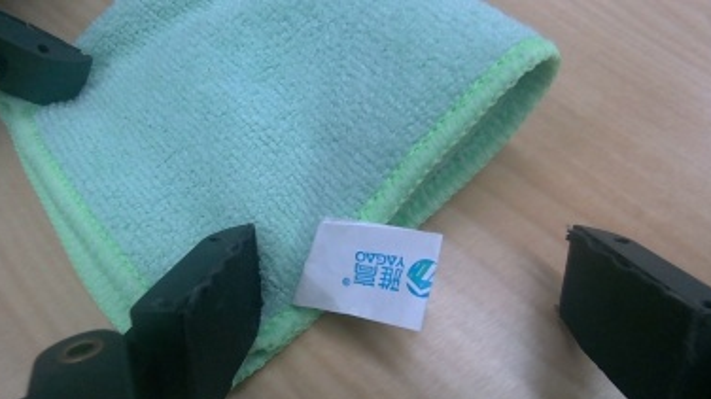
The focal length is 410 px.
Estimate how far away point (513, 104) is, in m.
0.099
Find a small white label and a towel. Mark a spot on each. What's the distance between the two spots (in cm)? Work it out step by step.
Small white label: pixel (371, 261), depth ≈ 8.3 cm
Towel: pixel (280, 114), depth ≈ 10.0 cm
Gap in the image plane ≈ 4.1 cm
Depth gap = 10.0 - 8.3 = 1.7 cm
Total distance = √(gap in the image plane² + depth gap²) = √(4.1² + 1.7²) = 4.4 cm
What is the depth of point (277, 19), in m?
0.105
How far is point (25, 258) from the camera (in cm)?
11.5
